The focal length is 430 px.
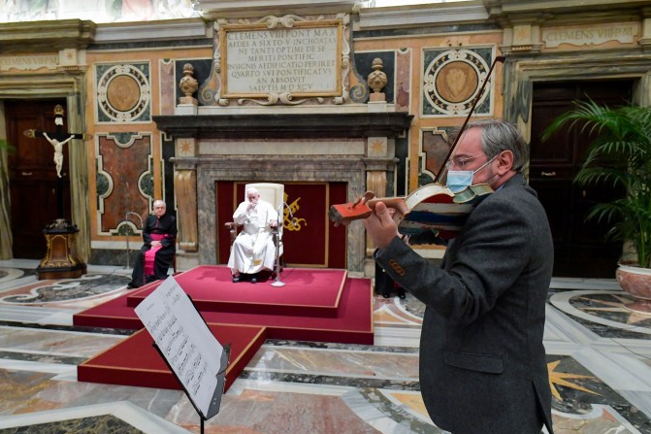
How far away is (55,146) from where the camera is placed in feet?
21.1

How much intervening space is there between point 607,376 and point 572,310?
1.86m

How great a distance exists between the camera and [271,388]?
2942mm

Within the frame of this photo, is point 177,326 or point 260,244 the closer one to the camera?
point 177,326

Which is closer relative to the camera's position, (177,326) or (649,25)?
(177,326)

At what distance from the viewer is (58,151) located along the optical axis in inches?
255

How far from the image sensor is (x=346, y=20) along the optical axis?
21.4 feet

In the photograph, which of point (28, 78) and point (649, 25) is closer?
point (649, 25)

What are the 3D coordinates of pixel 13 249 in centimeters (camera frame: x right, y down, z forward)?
(-575, 59, 785)

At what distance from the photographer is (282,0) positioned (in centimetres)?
645

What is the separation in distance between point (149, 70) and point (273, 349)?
5410 millimetres

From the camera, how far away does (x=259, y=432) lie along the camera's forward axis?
2415mm

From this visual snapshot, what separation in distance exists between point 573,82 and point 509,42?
44.6 inches

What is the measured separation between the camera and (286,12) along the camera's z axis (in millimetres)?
6615

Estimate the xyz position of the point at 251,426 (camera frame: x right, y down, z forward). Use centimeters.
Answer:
(-42, 121, 247)

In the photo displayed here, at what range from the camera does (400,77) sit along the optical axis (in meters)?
6.53

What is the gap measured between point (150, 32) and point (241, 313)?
5043 mm

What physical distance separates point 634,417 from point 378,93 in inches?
196

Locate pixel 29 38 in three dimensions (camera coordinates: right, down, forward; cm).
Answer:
(-481, -290, 696)

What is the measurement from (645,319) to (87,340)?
217 inches

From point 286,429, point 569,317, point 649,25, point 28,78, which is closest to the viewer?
point 286,429

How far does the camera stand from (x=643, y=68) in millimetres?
5981

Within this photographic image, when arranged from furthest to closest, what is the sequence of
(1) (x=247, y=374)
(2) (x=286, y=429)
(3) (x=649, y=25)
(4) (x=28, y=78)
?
1. (4) (x=28, y=78)
2. (3) (x=649, y=25)
3. (1) (x=247, y=374)
4. (2) (x=286, y=429)
